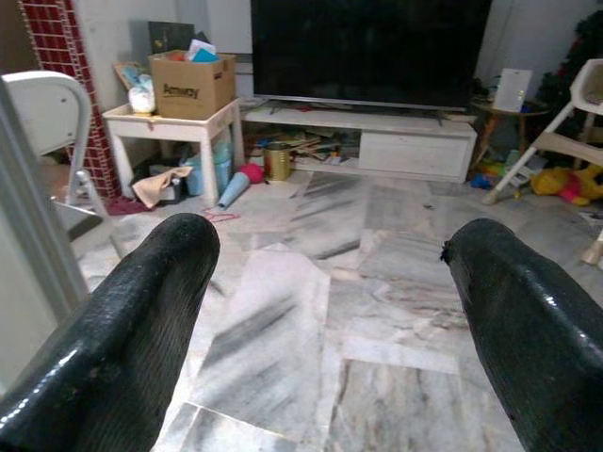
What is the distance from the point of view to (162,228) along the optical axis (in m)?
0.095

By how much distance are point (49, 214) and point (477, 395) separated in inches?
39.09

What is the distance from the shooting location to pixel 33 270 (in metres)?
0.399

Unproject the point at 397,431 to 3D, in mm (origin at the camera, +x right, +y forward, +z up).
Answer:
(223, 873, -478)

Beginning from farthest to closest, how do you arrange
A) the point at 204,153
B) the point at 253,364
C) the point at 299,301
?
1. the point at 204,153
2. the point at 299,301
3. the point at 253,364

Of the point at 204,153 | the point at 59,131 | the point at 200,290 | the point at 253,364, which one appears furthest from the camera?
the point at 204,153

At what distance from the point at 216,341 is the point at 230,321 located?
0.082 m

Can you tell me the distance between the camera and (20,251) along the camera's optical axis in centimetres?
38.3

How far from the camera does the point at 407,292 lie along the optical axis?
1270 mm

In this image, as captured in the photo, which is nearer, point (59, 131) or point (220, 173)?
point (59, 131)

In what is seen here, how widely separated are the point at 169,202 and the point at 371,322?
42.01 inches

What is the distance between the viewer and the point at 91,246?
0.880 metres

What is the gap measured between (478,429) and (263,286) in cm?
71.6

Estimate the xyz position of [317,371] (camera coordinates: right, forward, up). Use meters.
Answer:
(0.050, 1.007, -0.393)

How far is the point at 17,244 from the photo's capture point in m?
0.379

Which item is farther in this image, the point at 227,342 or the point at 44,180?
the point at 227,342

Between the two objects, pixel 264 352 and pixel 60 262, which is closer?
pixel 60 262

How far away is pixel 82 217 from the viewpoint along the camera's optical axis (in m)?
0.909

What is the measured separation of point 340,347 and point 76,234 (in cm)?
72.1

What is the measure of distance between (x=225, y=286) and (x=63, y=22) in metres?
1.144

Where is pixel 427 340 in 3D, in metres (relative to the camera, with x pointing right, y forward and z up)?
(0.366, 1.098, -0.340)

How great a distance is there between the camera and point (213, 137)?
65.37 inches

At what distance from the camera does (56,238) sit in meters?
0.407
